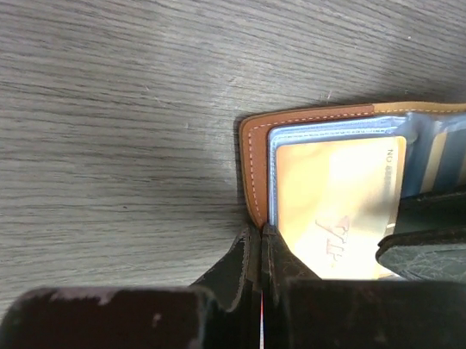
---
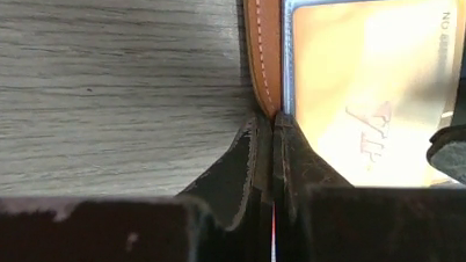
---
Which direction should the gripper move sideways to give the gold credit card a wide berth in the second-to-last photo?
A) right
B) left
B

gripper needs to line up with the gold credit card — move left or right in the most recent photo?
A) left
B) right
B

